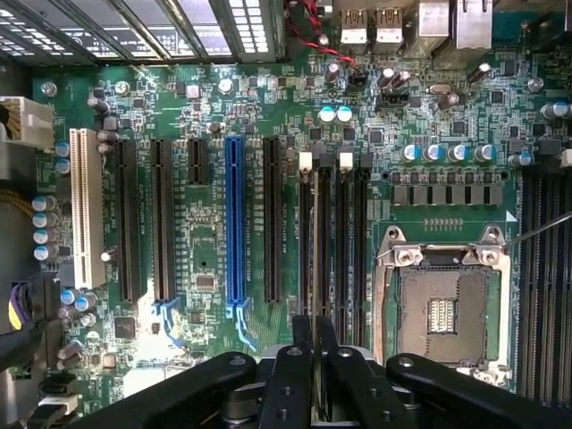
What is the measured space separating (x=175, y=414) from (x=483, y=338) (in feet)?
0.60

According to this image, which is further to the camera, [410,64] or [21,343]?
[410,64]

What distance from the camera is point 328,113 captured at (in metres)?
0.19

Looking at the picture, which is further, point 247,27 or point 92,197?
point 92,197

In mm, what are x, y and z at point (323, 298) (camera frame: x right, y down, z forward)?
(22, 45, 198)

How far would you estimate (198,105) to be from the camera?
0.20 m

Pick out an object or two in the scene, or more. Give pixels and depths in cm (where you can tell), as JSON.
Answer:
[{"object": "ram", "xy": [315, 370]}, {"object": "bare processor socket", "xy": [444, 313], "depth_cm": 19.9}]

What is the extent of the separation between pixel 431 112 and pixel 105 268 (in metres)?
0.20

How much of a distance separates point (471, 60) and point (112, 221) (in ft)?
0.69

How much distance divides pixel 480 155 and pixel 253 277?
0.14 metres

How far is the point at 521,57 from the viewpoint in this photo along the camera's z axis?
7.53 inches

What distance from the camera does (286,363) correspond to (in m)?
0.10

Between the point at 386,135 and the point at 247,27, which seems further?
the point at 386,135

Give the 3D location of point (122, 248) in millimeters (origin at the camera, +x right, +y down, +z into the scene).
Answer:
(-89, 16, 192)

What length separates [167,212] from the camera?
192 millimetres

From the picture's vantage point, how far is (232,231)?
19.0cm

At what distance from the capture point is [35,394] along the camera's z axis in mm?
201

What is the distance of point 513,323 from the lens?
0.20 metres
